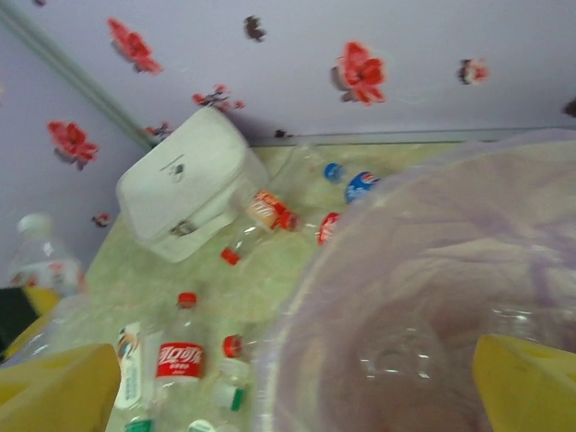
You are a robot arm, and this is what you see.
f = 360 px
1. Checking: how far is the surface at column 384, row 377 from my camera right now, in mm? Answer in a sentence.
In camera coordinates, the surface at column 384, row 377 has a depth of 257 millimetres.
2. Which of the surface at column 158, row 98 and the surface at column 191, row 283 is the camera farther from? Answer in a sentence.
Comparing how far the surface at column 158, row 98 and the surface at column 191, row 283 are from the camera, the farther is the surface at column 158, row 98.
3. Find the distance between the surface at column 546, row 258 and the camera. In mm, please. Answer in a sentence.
The photo places the surface at column 546, row 258 at a depth of 234 millimetres.
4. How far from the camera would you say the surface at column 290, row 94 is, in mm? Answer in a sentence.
From where the picture was taken, the surface at column 290, row 94 is about 633 millimetres away.
